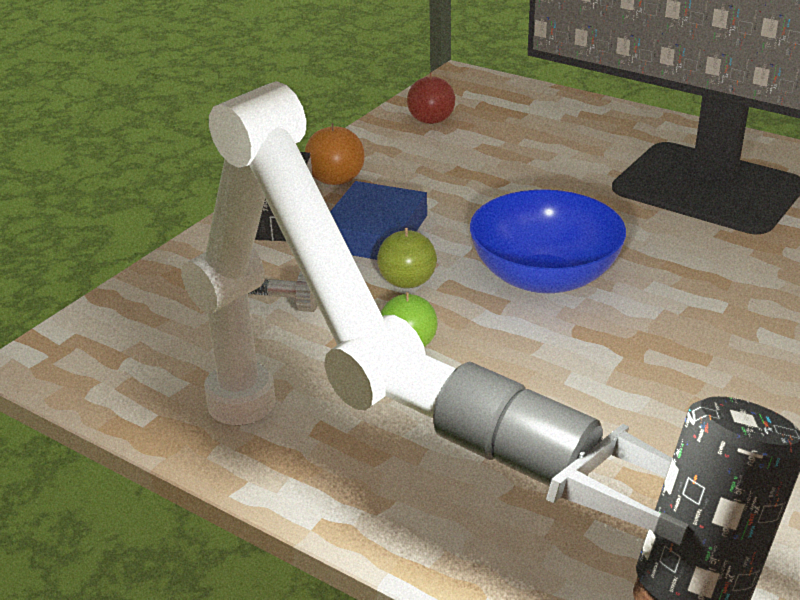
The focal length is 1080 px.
Prompt: From where the camera is, is the point at 760,439 the more distant one compared to the bowl near 547,239? Reply YES or NO.
Response: NO

Prompt: Need the farther of the point at 416,327 and the monitor near 703,62 from the camera.
Response: the monitor near 703,62

Prompt: Range to the point at 660,10 in feet? Round it.
Response: 4 ft

Prompt: How far away from the viewer does the box near 377,215 sit in feet? Round it.
Response: 4 ft

